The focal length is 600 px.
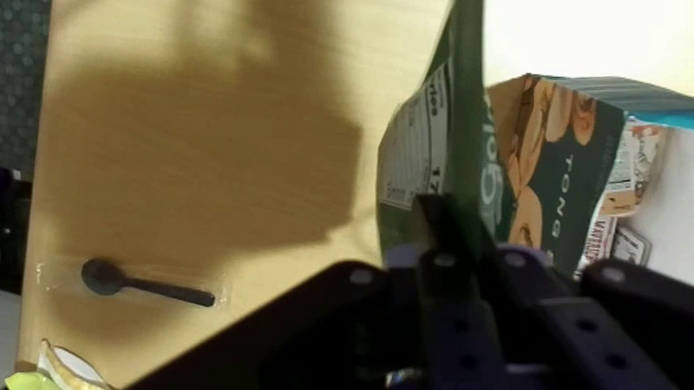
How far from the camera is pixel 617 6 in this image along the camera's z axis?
49.6 centimetres

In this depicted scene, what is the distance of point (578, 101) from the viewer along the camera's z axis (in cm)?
35.0

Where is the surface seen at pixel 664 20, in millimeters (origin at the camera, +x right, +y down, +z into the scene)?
(261, -144, 496)

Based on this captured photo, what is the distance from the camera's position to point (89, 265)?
60.0 cm

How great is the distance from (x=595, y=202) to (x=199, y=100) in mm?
376

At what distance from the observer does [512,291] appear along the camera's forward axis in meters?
0.118

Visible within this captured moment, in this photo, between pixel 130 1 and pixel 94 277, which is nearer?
pixel 130 1

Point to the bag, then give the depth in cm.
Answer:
(576,167), 34.4 cm

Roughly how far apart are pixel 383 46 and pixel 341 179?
12.6cm

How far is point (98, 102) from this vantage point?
1.838 feet

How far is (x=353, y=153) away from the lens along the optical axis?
1.801ft

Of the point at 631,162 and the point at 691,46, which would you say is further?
the point at 691,46

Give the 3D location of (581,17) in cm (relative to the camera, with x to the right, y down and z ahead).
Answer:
(19.5, -14.8, 50.1)

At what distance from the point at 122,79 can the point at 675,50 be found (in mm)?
483

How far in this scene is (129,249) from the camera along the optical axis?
59.5 cm

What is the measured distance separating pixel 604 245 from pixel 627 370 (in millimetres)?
477

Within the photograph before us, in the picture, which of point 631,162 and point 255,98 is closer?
point 631,162

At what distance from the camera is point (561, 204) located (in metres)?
0.357
